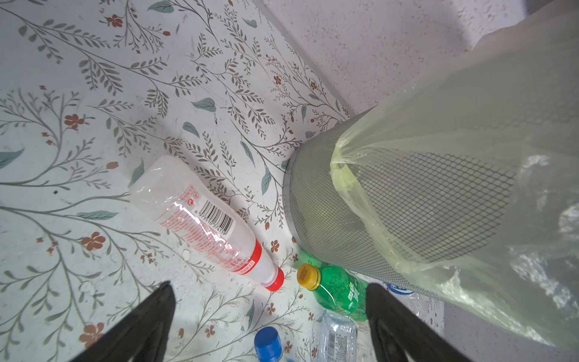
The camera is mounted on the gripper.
For the fingertips to meet the blue cap at column 266, row 341, what sideways, vertical and forward/back shift is required?

Left: 1.0 cm, down: 16.9 cm, forward: 6.5 cm.

remaining end effector advance to the yellow cap at column 308, row 273?

13.2 cm.

Tell the distance of the fingers tips to the green bottle at column 338, row 289.

23.7 cm.

Tell me whether the yellow cap at column 308, row 273 sits left of the fingers.

No.

